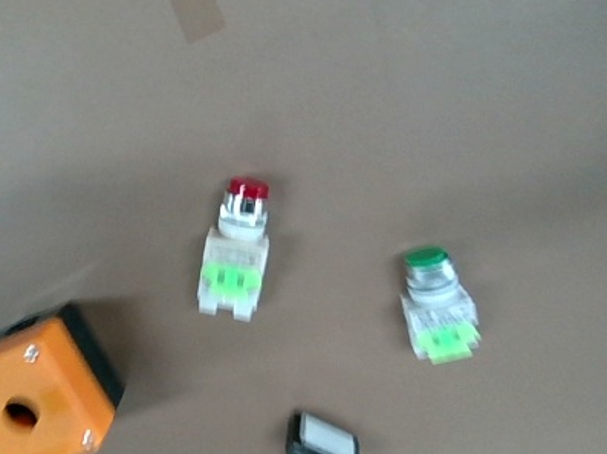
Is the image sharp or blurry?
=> Somewhat blurry
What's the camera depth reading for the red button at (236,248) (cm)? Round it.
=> 35 cm
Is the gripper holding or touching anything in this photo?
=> No, nothing visible
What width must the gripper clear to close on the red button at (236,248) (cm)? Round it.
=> 4 cm
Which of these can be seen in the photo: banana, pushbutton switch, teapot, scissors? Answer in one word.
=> Pushbutton
